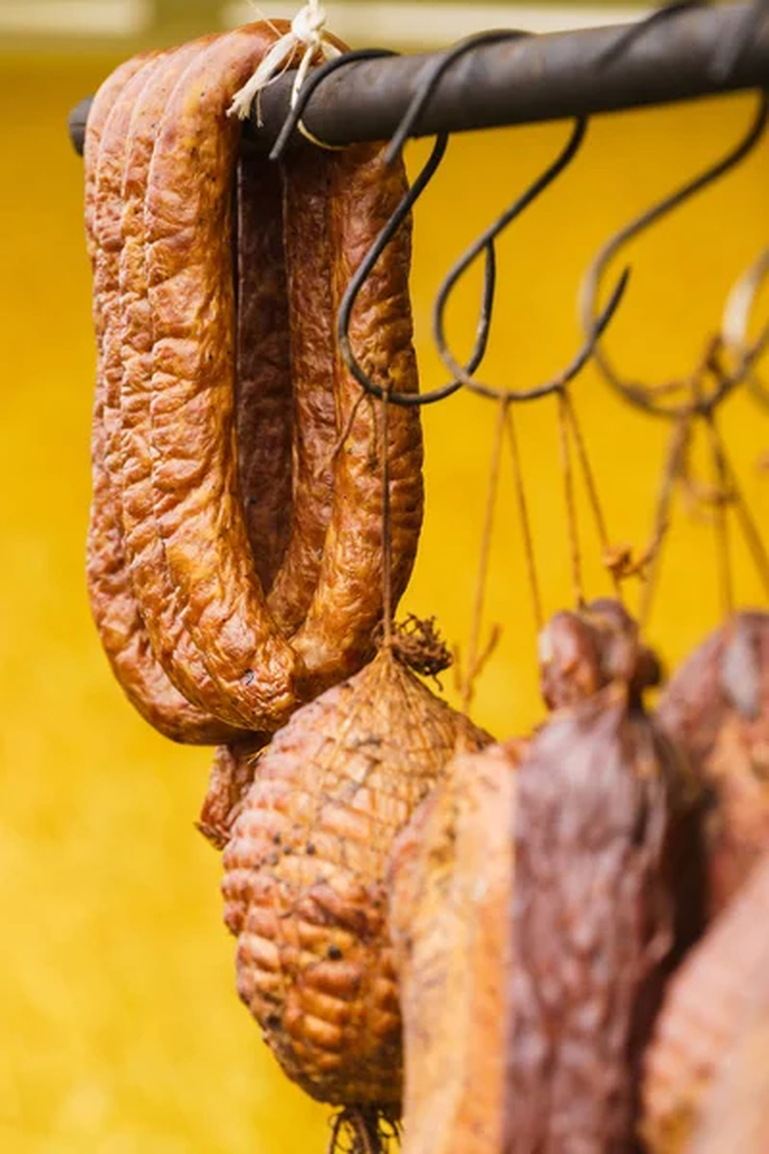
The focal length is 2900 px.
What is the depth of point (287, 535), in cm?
139.0
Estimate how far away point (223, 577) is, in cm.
129.1
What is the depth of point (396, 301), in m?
1.27
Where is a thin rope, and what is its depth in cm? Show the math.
Position in the image: (485, 564)
Endpoints: (466, 714), (504, 399)
Apparent size = √((504 - 466)² + (714 - 399)²) = 317 px
Actual size ≈ 11.9 cm
Depth = focal length · actual size / apparent size = 2900 · 11.9 / 317 = 108.9 cm
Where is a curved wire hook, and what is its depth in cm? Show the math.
Position in the image: (398, 220)
Endpoints: (395, 401), (448, 50)
Apparent size = √((448 - 395)² + (401 - 50)²) = 355 px
Actual size ≈ 13.6 cm
Depth = focal length · actual size / apparent size = 2900 · 13.6 / 355 = 111.1 cm
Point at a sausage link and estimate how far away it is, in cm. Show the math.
Position in the image: (208, 395)
Endpoints: (191, 66), (231, 718)
Apparent size = √((231 - 191)² + (718 - 66)²) = 653 px
Actual size ≈ 29.1 cm
Depth = focal length · actual size / apparent size = 2900 · 29.1 / 653 = 129.2 cm
